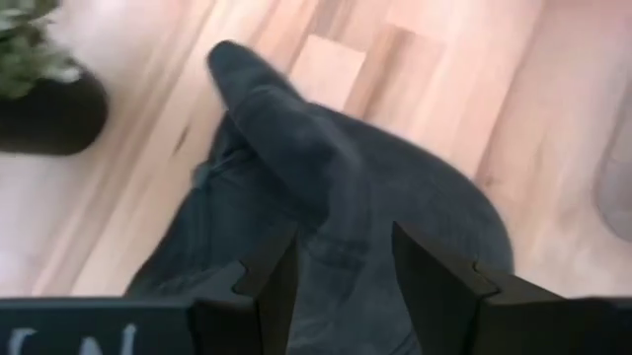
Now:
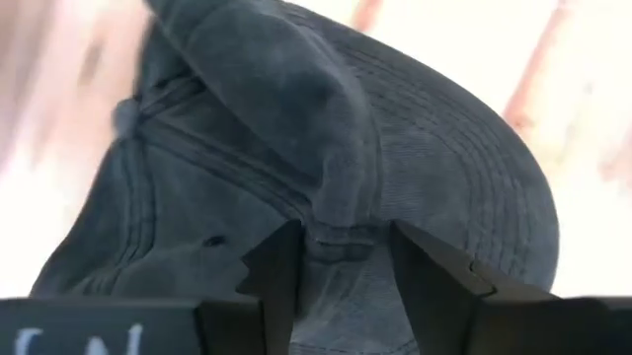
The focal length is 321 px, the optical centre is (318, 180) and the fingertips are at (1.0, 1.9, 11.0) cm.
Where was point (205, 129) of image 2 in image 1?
[253, 184]
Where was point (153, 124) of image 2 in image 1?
[218, 180]
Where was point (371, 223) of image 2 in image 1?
[363, 242]
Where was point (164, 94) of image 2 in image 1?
[228, 159]
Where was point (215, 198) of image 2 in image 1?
[254, 232]
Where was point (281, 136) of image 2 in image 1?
[303, 185]
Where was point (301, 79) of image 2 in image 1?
[314, 146]
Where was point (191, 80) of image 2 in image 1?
[246, 151]
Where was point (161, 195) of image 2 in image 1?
[216, 230]
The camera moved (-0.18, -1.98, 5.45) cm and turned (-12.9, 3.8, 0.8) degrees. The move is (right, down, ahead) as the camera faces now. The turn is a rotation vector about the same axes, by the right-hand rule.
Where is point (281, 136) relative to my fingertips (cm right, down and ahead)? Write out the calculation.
Match in image 1: (303, 185)
Lens distortion: small
Without the rotation = (303, 185) rotated by (12.9, -3.8, -0.8) degrees = (280, 112)
Parallax in y = 112 - 136 = -24 px
Pixels from centre = 112 - 180 = -68 px
Depth = (focal length * move down - pixels from centre * move ahead) / parallax = (321 * (-1.98) - (-68) * 5.45) / (-24) = (-635.58 - (-370.6)) / (-24) = -264.98 / (-24) = 11.0 cm
Right of the camera = (x - centre x) * depth / focal length = (281 - 318) * 11.0 / 321 = -1.3 cm
Down from the camera = (y - centre y) * depth / focal length = (136 - 180) * 11.0 / 321 = -1.5 cm
Offset = (right, down, depth) - fingertips = (-1.3, -1.5, 11.0) - (1.0, 1.9, 11.0) = (-2.3, -3.4, 0.0) cm
Between the fingers? no
